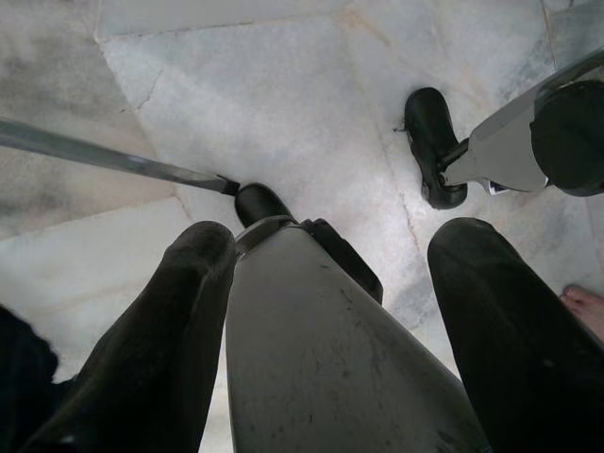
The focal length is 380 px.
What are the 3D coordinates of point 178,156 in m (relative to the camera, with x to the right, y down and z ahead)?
(-0.180, -0.104, 0.548)

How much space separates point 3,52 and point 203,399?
61.2cm

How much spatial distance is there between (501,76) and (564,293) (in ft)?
1.339

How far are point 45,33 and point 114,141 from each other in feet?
0.508

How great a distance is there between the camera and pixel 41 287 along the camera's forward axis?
1.831 feet

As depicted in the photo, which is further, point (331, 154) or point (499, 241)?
point (331, 154)

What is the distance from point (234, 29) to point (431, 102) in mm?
301

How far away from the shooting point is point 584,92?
10.51 inches

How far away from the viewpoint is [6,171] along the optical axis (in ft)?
1.694

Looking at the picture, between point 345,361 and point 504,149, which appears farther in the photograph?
point 504,149

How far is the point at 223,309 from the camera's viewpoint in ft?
0.292

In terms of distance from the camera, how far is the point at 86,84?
1.660 feet

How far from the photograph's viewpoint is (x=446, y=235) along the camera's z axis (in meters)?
0.095

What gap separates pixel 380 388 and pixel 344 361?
0.040ft

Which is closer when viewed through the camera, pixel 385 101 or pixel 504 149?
pixel 504 149

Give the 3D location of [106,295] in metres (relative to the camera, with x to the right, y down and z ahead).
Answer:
(-0.303, 0.105, 0.576)

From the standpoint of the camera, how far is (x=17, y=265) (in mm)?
547

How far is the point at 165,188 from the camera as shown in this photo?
55.3 centimetres

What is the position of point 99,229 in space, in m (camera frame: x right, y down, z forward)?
(-0.300, 0.003, 0.553)

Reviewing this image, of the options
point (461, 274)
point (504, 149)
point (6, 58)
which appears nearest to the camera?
point (461, 274)

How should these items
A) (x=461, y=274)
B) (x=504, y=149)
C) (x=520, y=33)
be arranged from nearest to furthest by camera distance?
(x=461, y=274), (x=504, y=149), (x=520, y=33)

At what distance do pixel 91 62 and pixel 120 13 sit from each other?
0.075 metres

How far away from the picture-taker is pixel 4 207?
527mm
